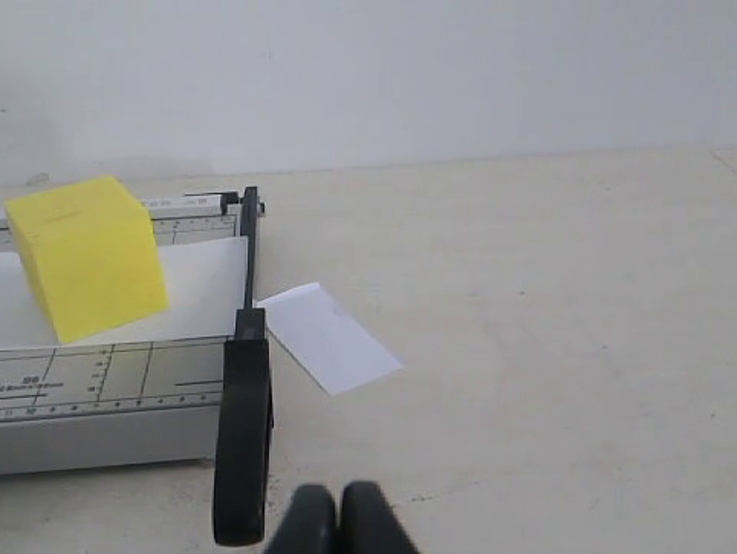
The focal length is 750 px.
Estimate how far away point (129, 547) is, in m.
0.339
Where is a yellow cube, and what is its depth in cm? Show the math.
Pixel: (84, 236)
Opposite edges: (67, 186), (114, 327)
Apparent size = sqrt((114 - 67)^2 + (327 - 186)^2) = 149 px
True size: about 8.2 cm
Distance from the camera = focal length * true size / apparent size = 750 * 8.2 / 149 = 41.3 cm
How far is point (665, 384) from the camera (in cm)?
41.5
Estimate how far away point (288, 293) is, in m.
0.507
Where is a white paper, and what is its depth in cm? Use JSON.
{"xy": [311, 325], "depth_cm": 47.4}
